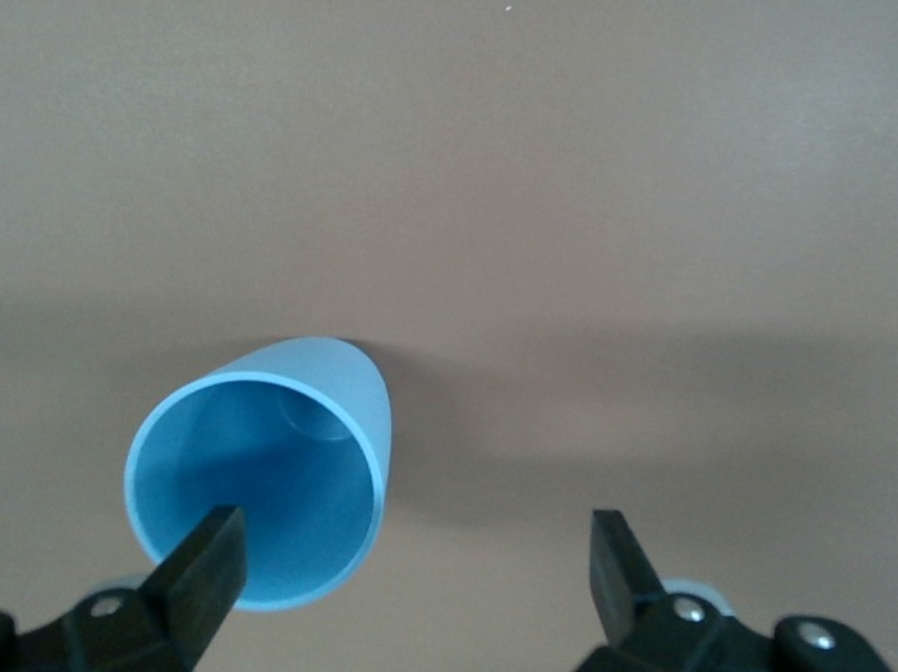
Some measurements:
**Can you see if the light blue cup @ (280, 435) is left of the fingertips?**
yep

**Along the tool's pointing axis, how far past the tip is the light blue cup @ (280, 435), in m? A rough figure will do.**
0.11

